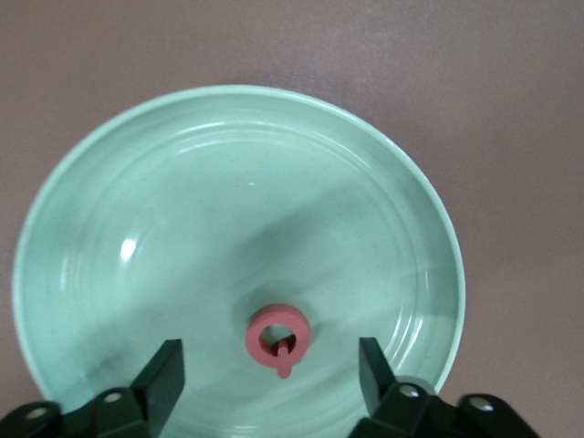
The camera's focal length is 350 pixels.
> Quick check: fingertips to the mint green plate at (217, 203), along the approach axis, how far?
~0.5 in.
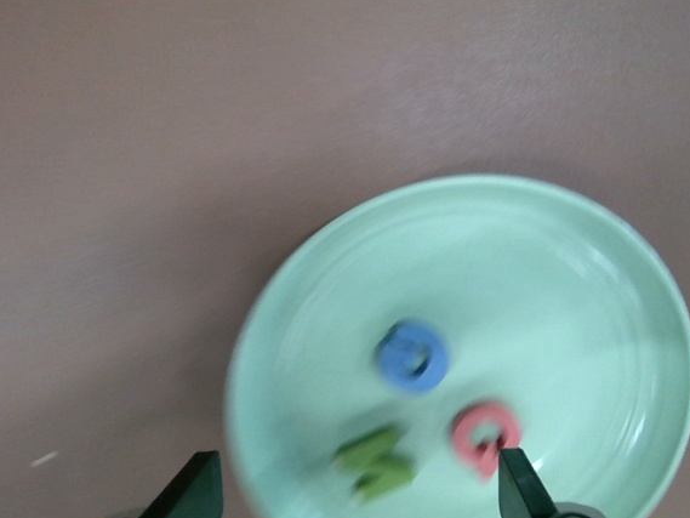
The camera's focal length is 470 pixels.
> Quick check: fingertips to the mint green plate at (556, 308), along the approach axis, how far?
~2.0 in.
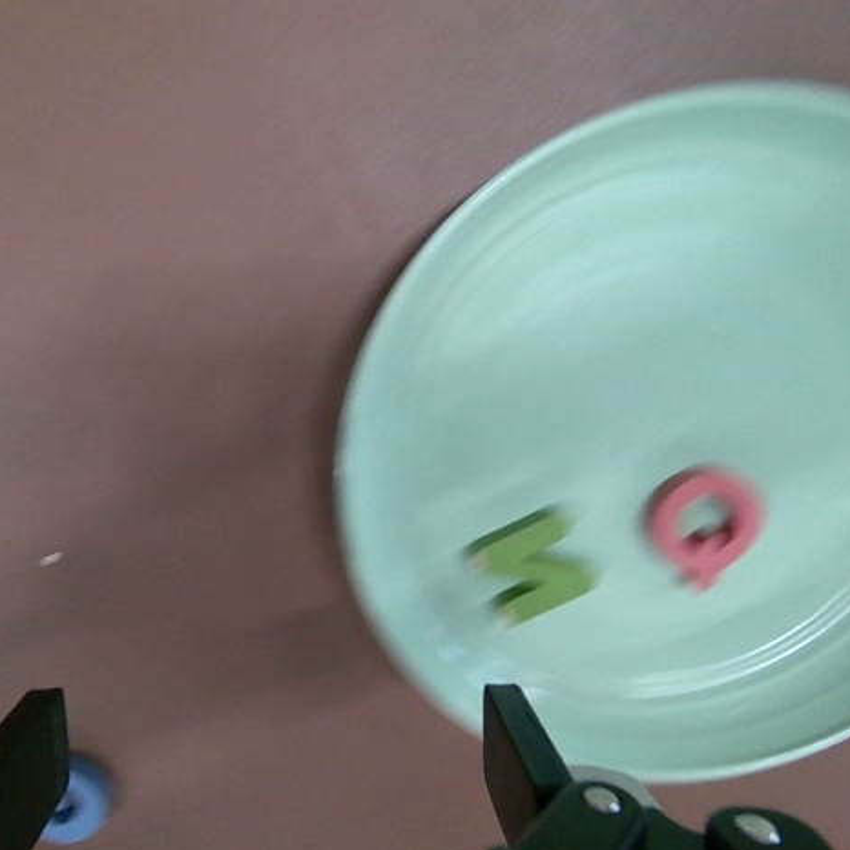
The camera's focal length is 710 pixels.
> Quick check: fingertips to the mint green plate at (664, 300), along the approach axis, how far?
~2.0 in.
